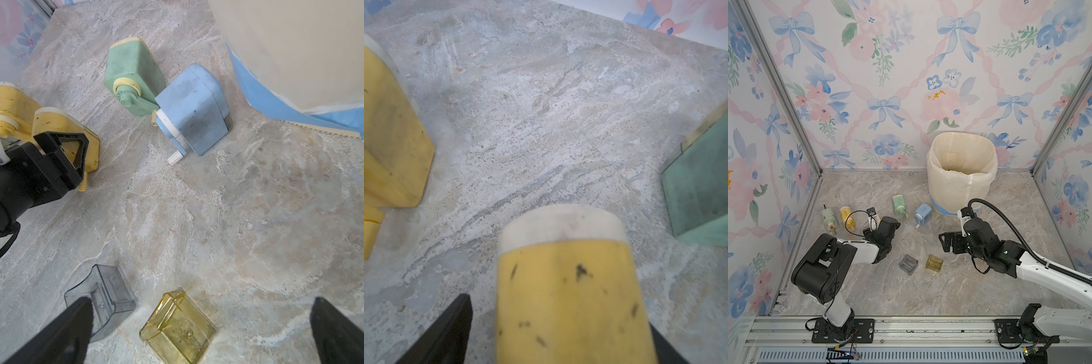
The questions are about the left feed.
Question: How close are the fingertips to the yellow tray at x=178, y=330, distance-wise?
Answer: 17.6 cm

